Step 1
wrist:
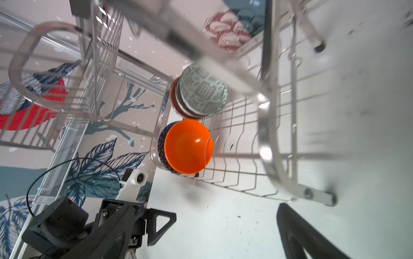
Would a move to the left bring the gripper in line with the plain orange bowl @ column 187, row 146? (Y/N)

Y

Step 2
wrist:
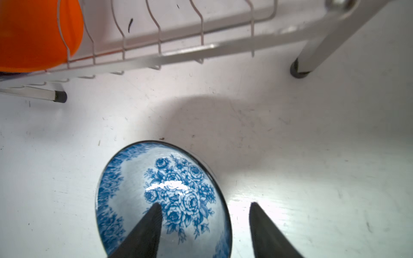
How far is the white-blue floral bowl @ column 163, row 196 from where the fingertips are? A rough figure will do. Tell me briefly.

Looks like 3 inches.

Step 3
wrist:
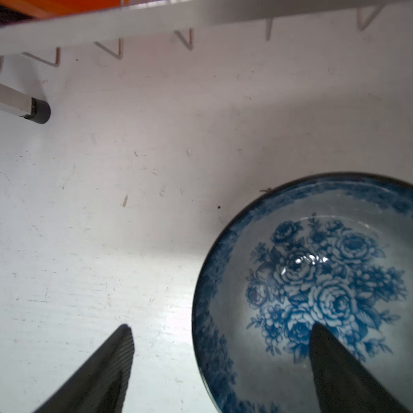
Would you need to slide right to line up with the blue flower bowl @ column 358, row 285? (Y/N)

Y

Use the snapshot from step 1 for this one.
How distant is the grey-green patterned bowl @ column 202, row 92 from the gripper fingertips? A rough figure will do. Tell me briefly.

Approximately 12 inches.

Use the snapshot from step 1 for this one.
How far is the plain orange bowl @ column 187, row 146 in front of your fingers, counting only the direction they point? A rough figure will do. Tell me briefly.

Approx. 9 inches.

